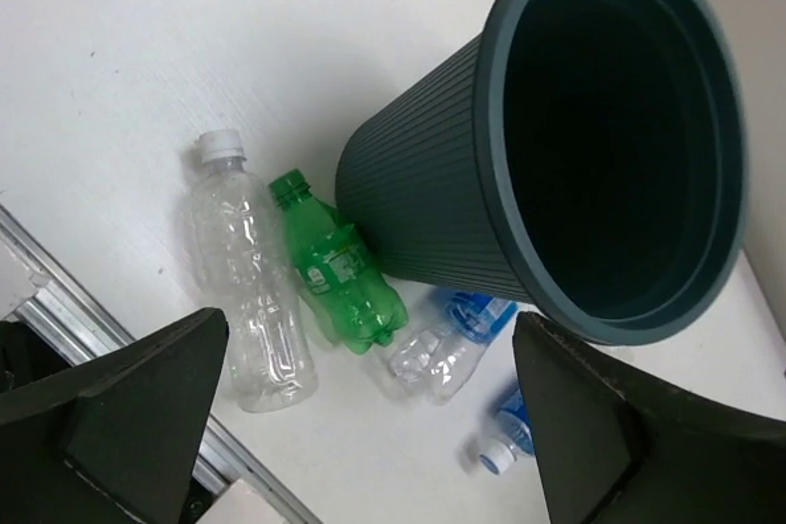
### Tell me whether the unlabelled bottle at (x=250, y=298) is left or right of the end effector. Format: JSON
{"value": "left"}

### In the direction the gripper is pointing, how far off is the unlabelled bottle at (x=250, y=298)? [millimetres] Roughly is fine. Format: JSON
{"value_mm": 136}

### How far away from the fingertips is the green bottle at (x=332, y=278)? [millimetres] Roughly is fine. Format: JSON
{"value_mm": 257}

